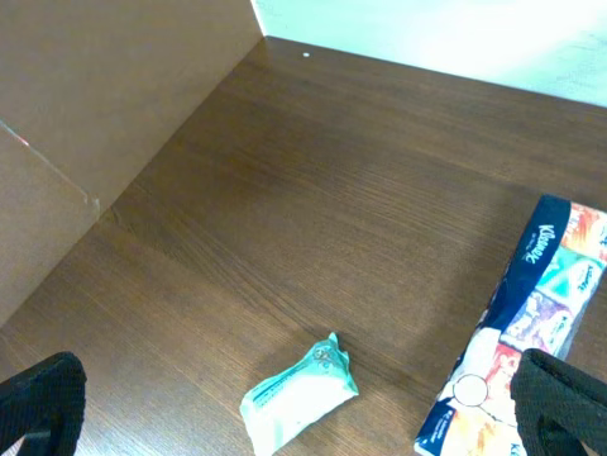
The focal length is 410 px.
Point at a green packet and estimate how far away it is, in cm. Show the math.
Position in the image: (295, 397)
Edges: (248, 430), (348, 360)
Span in pixels = √((348 - 248)² + (430 - 360)²) = 122 px
Actual span ≈ 11.2 cm
Depth = focal length · actual span / span in pixels = 410 · 11.2 / 122 = 37.6 cm
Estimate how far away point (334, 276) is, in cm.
46.9
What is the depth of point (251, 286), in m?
0.488
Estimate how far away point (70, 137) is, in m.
0.524
